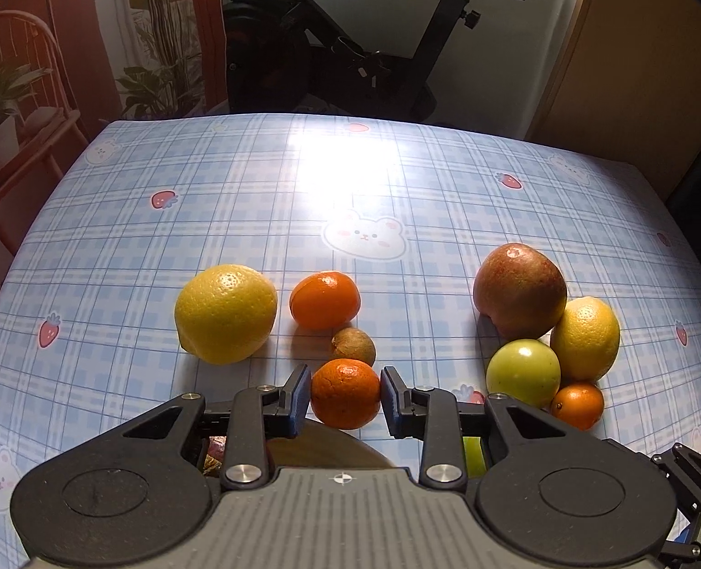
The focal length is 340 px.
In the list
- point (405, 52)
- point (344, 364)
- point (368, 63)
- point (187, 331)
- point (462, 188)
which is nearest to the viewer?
point (344, 364)

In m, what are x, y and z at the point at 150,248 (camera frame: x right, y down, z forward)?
(-0.162, -0.031, 0.242)

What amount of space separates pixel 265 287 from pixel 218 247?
0.287 ft

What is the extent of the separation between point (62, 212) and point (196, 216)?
17.9cm

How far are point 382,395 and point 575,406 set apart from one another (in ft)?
0.443

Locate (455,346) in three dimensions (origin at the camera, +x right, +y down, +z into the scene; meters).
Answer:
(0.070, 0.041, 0.217)

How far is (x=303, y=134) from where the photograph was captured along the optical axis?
1.121ft

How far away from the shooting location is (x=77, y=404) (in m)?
0.166

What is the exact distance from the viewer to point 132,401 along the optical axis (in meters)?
0.176

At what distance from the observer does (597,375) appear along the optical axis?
17.6 cm

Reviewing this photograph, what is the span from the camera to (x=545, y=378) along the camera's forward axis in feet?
0.539

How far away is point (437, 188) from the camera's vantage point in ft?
1.000

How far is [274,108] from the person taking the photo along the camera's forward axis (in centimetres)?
101.1

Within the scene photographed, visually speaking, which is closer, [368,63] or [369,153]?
[369,153]

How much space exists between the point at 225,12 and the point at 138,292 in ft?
3.343

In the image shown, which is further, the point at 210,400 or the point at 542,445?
the point at 210,400

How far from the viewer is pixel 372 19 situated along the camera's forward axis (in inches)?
34.98
